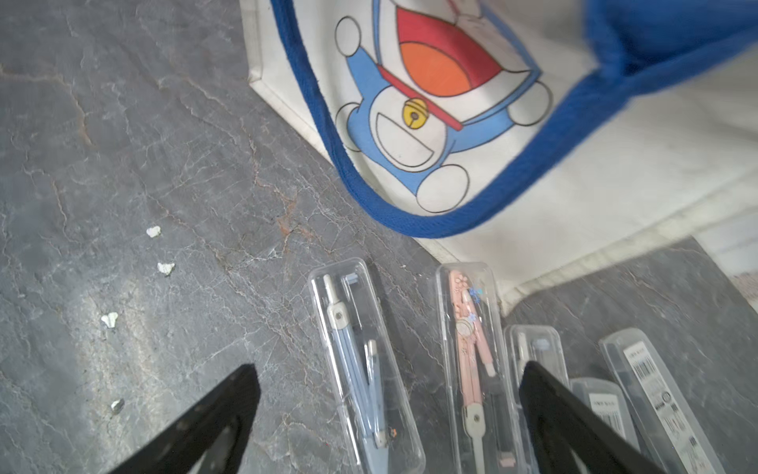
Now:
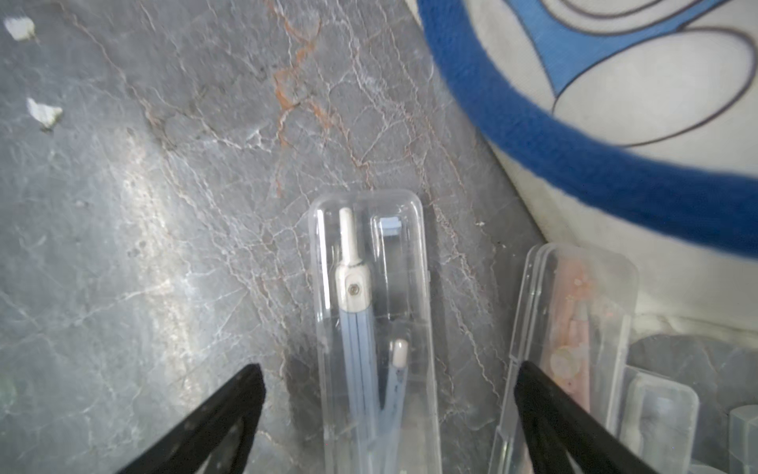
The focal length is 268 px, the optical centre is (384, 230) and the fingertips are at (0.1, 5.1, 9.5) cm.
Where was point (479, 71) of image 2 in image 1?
[369, 196]
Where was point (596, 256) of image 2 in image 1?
[464, 264]
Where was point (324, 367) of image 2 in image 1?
[330, 371]
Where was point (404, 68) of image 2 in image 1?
[343, 199]
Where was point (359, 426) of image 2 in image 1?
[357, 402]
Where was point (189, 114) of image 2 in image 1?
[238, 250]
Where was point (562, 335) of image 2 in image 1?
[459, 312]
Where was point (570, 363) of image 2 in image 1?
[468, 326]
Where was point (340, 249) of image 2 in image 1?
[327, 297]
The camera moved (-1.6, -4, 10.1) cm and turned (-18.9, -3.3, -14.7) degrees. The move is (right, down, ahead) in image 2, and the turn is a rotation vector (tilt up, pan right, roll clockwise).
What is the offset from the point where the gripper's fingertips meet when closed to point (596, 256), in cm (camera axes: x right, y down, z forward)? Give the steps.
In image 1: (464, 264)
Lens distortion: small
With the camera's turn undone = (464, 264) rotated by (18.9, 3.3, 14.7) degrees = (481, 197)
Disparity in x = 481 − 596 = -115 px
Pixels from centre = 481 − 384 = 97 px
Depth = (focal length × move right − pixels from centre × move ahead) ÷ disparity = (268 × (-1.6) − 97 × 10.1) ÷ (-115) = (-428.8 − 979.7) ÷ (-115) = -1408.5 ÷ (-115) = 12.2 cm
Right of the camera = (x − centre x) × depth ÷ focal length = (596 − 384) × 12.2 ÷ 268 = 9.7 cm
Down from the camera = (y − centre y) × depth ÷ focal length = (256 − 230) × 12.2 ÷ 268 = 1.2 cm
Offset = (right, down, depth) − fingertips = (9.7, 1.2, 12.2) − (0.1, 5.1, 9.5) = (9.6, -3.9, 2.7) cm
Between the fingers? no
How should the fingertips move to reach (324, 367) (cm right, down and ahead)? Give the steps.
In image 1: (330, 371)
Lens distortion: small
With the camera's turn undone = (330, 371) rotated by (18.9, 3.3, 14.7) degrees = (331, 258)
Disparity in y = 258 − 367 = -109 px
Pixels from centre = 258 − 230 = 28 px
Depth = (focal length × move down − pixels from centre × move ahead) ÷ disparity = (268 × (-4) − 28 × 10.1) ÷ (-109) = (-1072 − 282.8) ÷ (-109) = -1354.8 ÷ (-109) = 12.4 cm
Right of the camera ≈ -2.8 cm
Down from the camera ≈ 5.9 cm
Offset = (right, down, depth) − fingertips = (-2.8, 5.9, 12.4) − (0.1, 5.1, 9.5) = (-2.9, 0.8, 2.9) cm
Between the fingers? no
